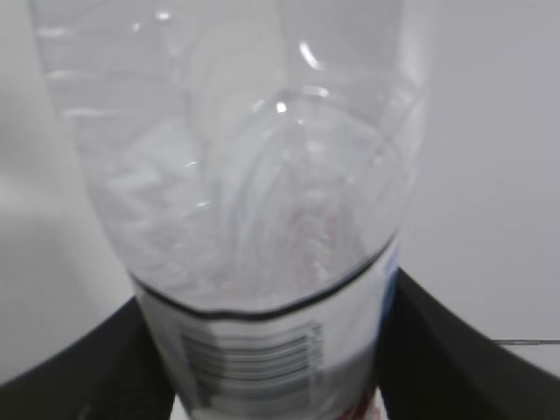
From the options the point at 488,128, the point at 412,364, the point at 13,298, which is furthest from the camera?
the point at 488,128

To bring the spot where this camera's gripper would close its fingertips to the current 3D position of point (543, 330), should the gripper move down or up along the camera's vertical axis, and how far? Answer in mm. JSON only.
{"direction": "down", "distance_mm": 58}

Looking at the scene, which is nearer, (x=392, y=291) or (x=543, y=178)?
(x=392, y=291)

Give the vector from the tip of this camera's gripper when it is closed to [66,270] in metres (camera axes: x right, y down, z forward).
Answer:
(-0.114, 0.015, 0.111)

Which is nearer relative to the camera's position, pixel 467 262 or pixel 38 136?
pixel 38 136

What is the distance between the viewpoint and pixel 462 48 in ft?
0.790

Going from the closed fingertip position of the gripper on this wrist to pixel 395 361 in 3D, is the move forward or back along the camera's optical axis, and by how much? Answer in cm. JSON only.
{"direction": "back", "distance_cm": 2.7}

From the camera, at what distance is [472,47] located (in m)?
0.240

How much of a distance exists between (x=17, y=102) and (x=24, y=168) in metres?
0.032

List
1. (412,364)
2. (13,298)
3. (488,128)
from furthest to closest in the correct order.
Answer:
(488,128), (13,298), (412,364)

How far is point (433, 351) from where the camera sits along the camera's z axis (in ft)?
0.247

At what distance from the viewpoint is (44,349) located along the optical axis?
0.692 ft

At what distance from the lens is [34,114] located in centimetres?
21.8

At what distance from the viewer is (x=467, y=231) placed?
257 mm

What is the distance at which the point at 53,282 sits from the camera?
22.1 cm

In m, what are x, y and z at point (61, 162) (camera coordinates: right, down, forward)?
(-0.118, -0.018, 0.232)

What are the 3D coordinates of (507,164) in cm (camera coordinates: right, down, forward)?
(13.0, -1.8, 25.1)

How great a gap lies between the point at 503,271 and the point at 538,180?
0.188ft

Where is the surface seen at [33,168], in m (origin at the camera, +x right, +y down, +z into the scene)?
(-0.123, -0.013, 0.215)

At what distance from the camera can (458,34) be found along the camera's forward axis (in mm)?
240

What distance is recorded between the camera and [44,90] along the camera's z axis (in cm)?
22.6

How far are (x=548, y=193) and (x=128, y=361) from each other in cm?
25.6

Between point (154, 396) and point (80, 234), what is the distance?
181 mm

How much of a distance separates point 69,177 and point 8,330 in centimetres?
8.3

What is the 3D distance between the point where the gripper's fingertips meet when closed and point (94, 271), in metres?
0.175

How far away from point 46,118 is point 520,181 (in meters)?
0.264
